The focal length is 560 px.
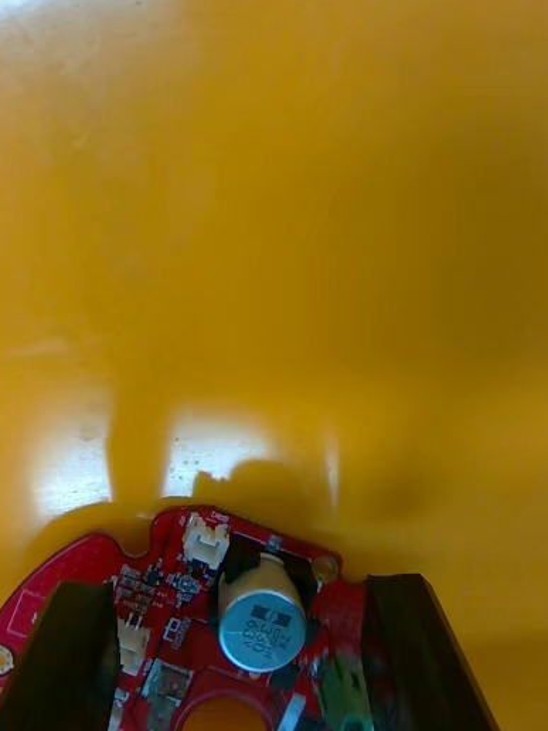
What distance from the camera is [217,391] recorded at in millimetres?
104

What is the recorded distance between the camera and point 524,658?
139 millimetres

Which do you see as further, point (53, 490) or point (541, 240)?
point (53, 490)

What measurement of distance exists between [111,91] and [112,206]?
0.68 inches

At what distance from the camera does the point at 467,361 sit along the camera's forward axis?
0.103m

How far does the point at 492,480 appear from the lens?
4.53 inches

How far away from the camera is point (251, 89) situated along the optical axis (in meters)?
0.081

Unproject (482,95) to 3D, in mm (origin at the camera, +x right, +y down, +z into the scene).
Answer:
(31, -40, 82)

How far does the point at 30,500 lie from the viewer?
0.377 feet

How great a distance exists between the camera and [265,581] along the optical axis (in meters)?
0.109

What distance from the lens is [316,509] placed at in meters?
0.118

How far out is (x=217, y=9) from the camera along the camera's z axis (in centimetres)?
7.6

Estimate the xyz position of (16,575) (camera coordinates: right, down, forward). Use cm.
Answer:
(-5.8, 4.7, 12.4)

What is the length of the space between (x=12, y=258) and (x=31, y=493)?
1.99 inches

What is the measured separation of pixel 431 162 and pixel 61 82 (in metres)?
0.058

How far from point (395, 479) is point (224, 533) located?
0.120 feet

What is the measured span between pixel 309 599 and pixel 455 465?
41 millimetres

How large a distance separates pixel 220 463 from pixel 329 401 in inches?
1.00

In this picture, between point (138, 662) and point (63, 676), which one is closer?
point (63, 676)

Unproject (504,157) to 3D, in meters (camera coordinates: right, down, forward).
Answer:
(0.036, -0.032, 0.086)

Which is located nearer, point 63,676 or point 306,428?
point 63,676
